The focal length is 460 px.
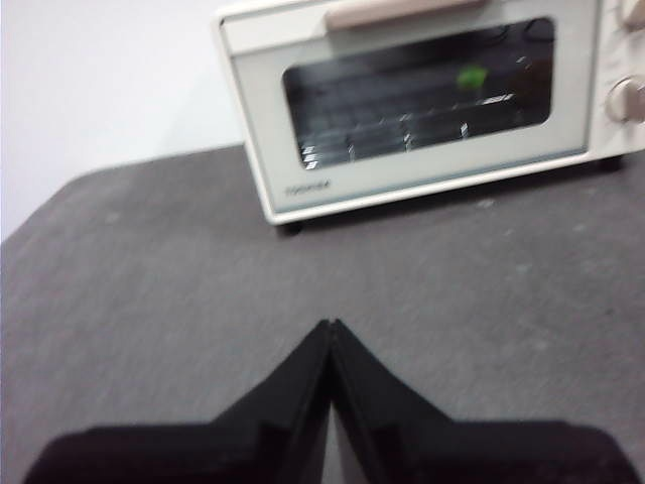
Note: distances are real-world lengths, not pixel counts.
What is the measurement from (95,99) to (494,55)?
61.1 centimetres

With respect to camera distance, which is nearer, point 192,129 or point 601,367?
point 601,367

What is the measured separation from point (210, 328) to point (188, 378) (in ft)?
0.162

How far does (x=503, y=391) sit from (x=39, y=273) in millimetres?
453

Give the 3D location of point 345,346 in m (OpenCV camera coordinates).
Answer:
(0.004, 0.025, 0.110)

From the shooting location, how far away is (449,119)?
0.397m

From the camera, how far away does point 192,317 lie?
364 millimetres

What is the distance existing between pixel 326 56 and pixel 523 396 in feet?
0.892

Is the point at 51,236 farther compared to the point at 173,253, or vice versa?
the point at 51,236

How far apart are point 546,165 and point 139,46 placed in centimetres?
59.4

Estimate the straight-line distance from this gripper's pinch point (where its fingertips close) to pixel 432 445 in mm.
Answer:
71

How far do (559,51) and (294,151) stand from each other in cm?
23.0

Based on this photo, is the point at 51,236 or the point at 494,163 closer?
the point at 494,163

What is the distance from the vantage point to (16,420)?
300 mm

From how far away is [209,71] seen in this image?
709 mm

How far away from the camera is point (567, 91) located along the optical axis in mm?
390

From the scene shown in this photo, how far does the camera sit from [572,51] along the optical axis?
0.373 metres

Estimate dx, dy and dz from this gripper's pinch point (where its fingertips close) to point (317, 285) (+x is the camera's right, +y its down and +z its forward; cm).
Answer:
(-1.1, 0.5, 24.8)

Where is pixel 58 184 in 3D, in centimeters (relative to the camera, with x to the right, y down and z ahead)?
(-45.9, -10.0, 77.9)

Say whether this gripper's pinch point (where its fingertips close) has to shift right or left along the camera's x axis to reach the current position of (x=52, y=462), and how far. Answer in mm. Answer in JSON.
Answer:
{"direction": "left", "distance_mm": 33}

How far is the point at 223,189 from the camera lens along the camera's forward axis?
1.928ft

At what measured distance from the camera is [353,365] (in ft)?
0.328

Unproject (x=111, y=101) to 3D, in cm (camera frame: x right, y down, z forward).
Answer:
(-34.3, -22.2, 72.0)

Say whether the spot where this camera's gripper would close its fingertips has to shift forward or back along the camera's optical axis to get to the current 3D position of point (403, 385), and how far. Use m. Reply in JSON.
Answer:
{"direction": "back", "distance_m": 0.033}

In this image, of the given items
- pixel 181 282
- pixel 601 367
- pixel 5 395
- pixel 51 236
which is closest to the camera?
pixel 601 367

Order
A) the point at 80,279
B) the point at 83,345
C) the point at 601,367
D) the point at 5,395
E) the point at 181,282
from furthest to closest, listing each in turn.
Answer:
the point at 80,279 → the point at 181,282 → the point at 83,345 → the point at 5,395 → the point at 601,367

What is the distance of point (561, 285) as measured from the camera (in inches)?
12.65
